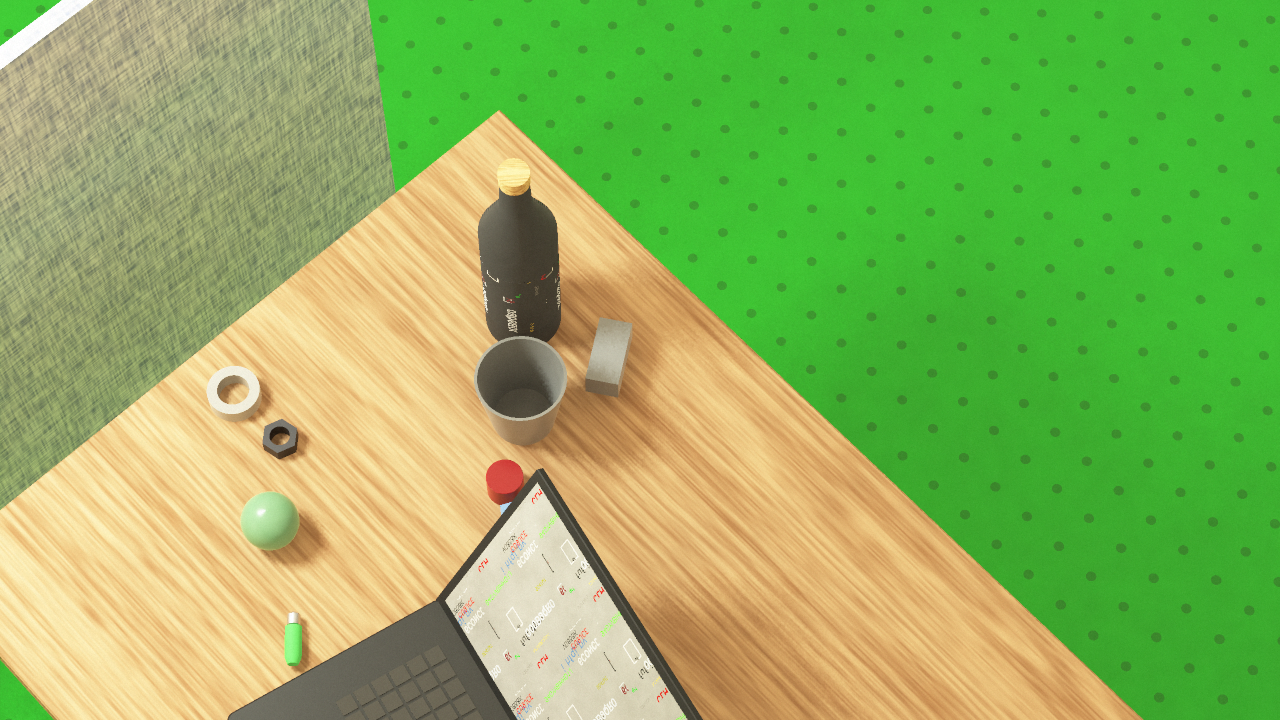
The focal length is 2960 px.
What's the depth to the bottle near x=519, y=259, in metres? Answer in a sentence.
The depth of the bottle near x=519, y=259 is 2.79 meters.

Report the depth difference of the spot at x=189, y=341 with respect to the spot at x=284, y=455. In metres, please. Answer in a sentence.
Measured from the camera, the spot at x=189, y=341 sits behind the spot at x=284, y=455 by 0.58 meters.

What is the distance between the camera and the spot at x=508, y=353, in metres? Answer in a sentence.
The distance between the lens and the spot at x=508, y=353 is 2.89 meters.

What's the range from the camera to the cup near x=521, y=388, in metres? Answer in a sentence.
The depth of the cup near x=521, y=388 is 2.94 meters.

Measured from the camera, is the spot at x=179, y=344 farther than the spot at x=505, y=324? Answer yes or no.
yes

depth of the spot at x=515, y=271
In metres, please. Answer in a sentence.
The scene depth at the spot at x=515, y=271 is 2.81 meters.

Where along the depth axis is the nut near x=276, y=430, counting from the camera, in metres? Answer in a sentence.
Seen from the camera, the nut near x=276, y=430 lies at a depth of 2.92 meters.

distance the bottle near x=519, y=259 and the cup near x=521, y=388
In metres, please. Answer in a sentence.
Between the bottle near x=519, y=259 and the cup near x=521, y=388, the distance is 0.20 meters.

